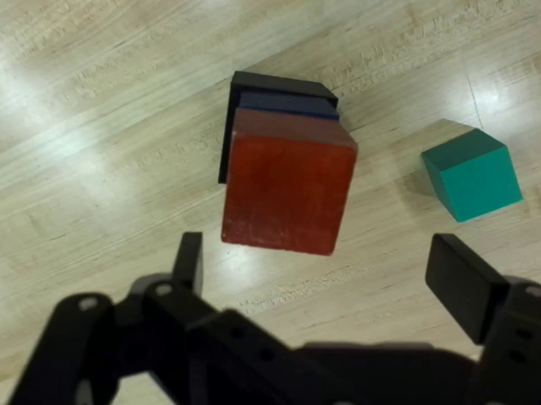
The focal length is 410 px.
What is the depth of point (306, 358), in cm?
8.2
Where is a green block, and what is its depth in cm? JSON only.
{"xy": [469, 166], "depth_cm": 28.4}
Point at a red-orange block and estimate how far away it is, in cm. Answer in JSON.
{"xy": [292, 162], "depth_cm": 16.0}
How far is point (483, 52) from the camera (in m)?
0.298
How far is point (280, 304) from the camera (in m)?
0.395
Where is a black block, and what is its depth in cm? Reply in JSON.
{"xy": [249, 82], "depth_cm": 26.2}
